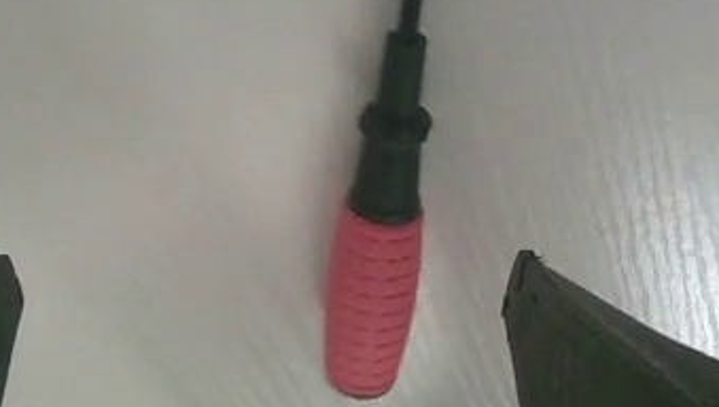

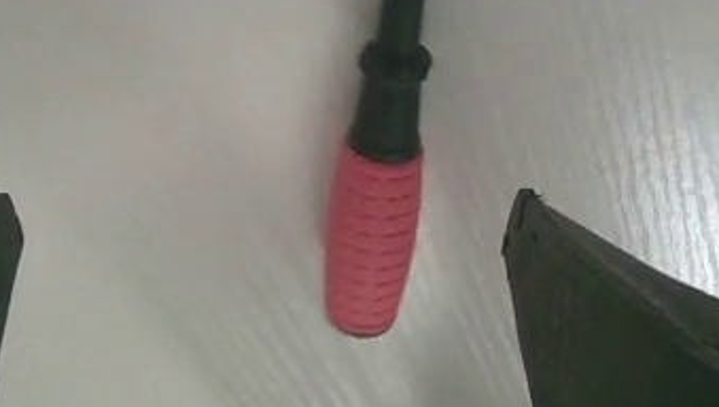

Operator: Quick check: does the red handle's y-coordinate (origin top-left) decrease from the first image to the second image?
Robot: yes
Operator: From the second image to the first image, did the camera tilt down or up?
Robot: up
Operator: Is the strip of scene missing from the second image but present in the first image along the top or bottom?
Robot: top
